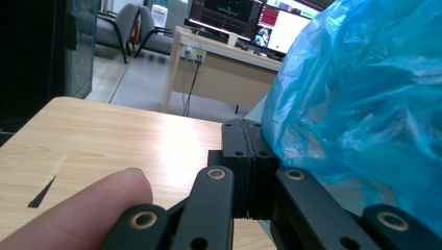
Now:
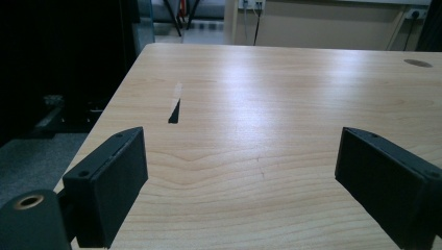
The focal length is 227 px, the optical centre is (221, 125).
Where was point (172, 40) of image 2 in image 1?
[116, 65]
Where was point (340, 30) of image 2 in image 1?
[266, 92]
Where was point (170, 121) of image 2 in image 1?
[30, 205]
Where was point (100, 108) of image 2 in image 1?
[5, 131]
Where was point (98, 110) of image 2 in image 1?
[3, 132]
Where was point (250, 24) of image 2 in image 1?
[190, 71]
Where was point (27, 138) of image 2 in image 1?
out of view
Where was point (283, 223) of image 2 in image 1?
out of view
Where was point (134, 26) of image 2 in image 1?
[69, 52]
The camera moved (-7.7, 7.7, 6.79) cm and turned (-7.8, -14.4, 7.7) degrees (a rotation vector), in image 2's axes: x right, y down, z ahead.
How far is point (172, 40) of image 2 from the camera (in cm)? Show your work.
Match in image 1: (116, 65)
Lens distortion: small
Without the rotation = (116, 65) rotated by (7.8, 14.4, -7.7) degrees = (168, 48)
Parallax in y = 48 − 40 = 8 px, too small to triangulate
Depth by eye ≈ 277.7 cm
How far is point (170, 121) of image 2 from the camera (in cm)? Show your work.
Match in image 1: (30, 205)
Lens distortion: small
Without the rotation = (30, 205) rotated by (7.8, 14.4, -7.7) degrees = (125, 180)
Parallax in y = 180 − 121 = 59 px
Pixels from centre = 180 − 125 = 55 px
Depth = (focal length × move down − pixels from centre × move ahead) ÷ parallax = (227 × 7.7 − 55 × 6.79) ÷ 59 = (1747.9 − 373.45) ÷ 59 = 1374.45 ÷ 59 = 23.3 cm
